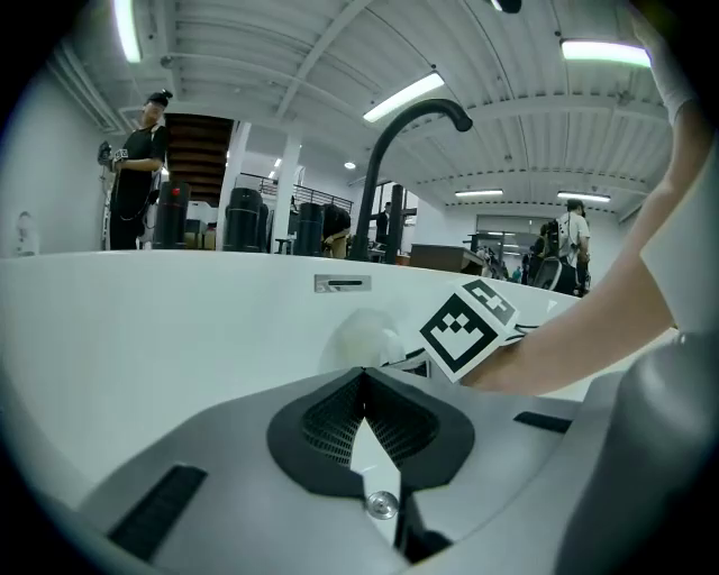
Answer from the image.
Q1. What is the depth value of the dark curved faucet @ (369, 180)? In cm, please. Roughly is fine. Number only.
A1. 29

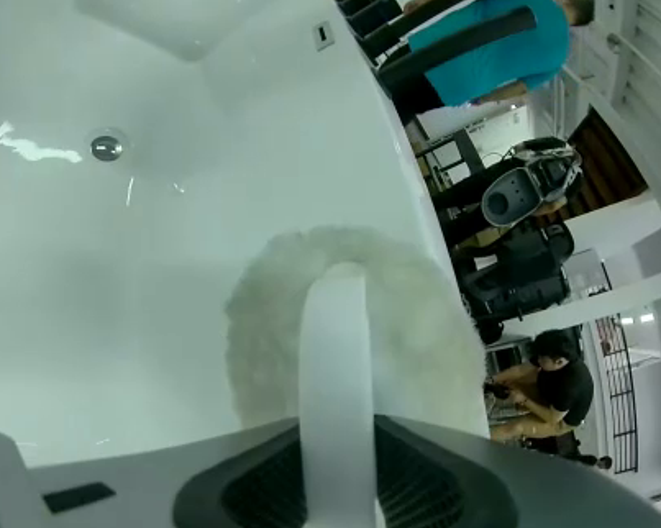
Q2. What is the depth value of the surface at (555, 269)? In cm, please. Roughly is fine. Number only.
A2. 122

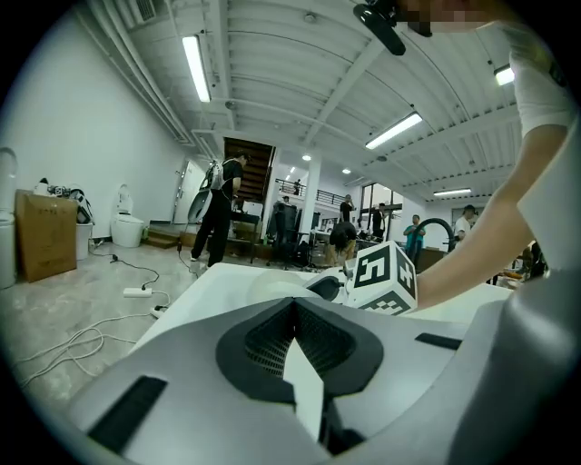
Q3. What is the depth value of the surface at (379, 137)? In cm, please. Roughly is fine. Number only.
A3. 181

